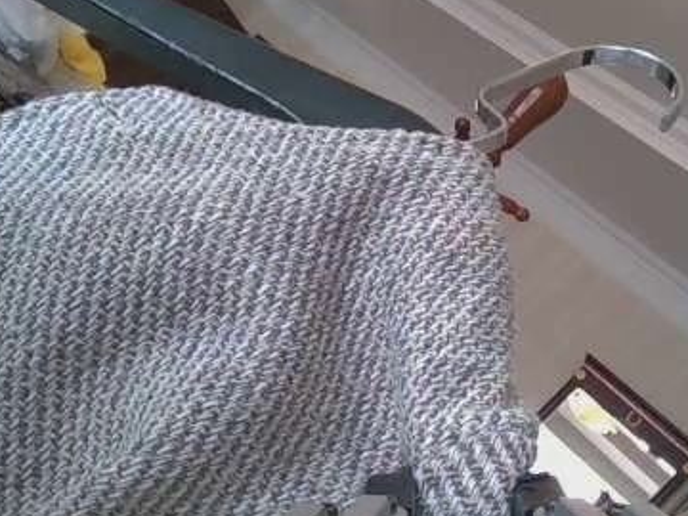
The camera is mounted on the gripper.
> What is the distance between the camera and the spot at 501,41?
About 3.38 m.
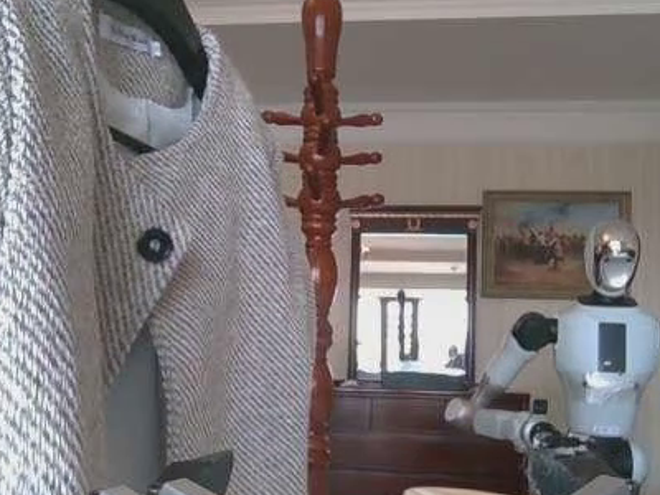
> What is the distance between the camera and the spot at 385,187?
About 3.85 m.
